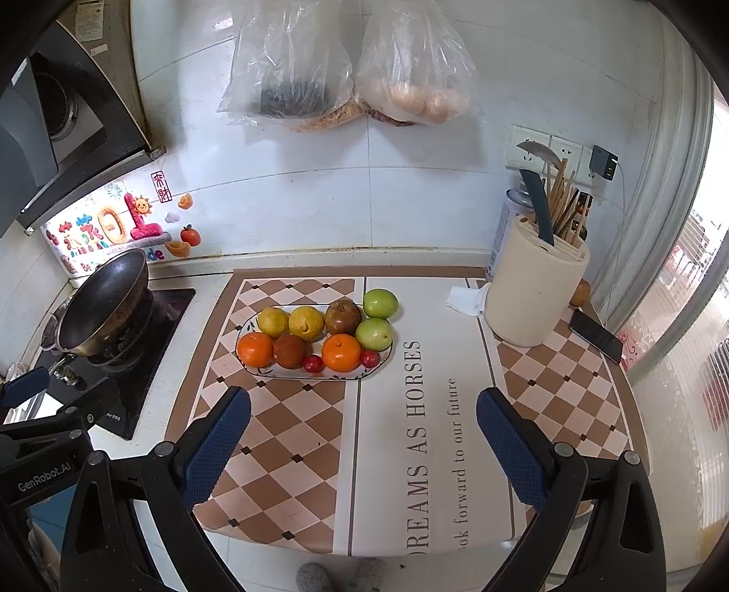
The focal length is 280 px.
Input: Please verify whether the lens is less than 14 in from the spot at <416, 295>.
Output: no
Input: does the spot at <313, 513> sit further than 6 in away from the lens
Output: yes
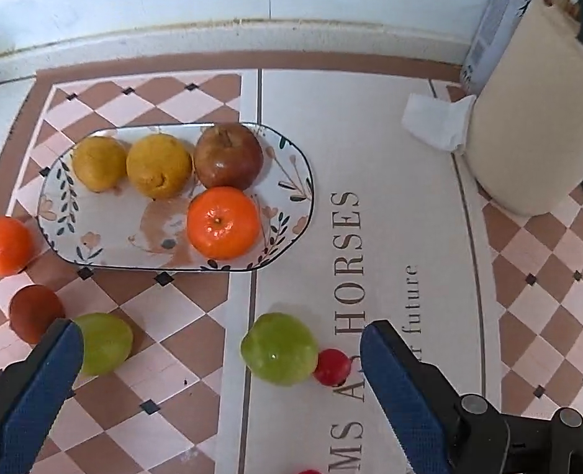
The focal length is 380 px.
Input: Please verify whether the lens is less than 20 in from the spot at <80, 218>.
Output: yes
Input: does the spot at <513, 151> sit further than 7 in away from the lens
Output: yes
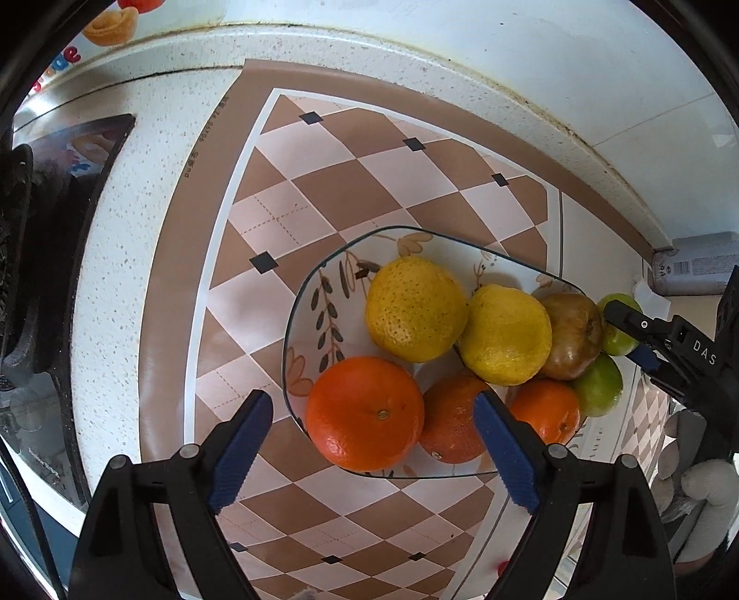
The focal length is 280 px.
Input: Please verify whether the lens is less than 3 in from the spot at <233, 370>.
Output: no
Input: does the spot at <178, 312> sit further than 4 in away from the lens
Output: yes
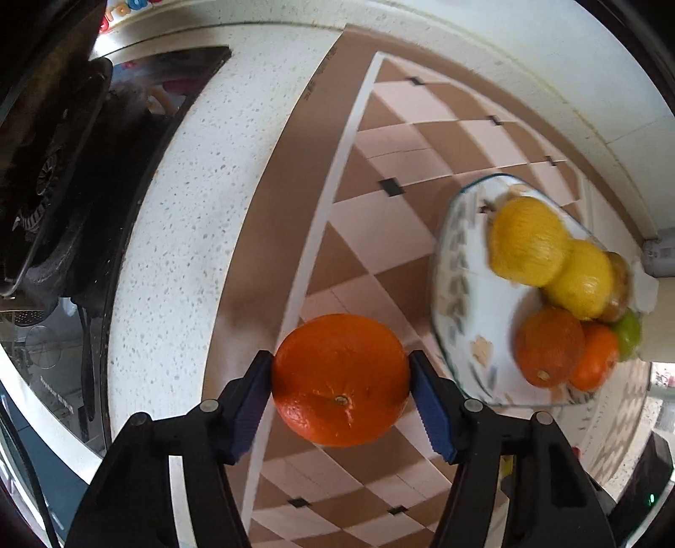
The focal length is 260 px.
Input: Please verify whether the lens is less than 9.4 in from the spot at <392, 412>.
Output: yes
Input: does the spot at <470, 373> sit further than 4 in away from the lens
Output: yes
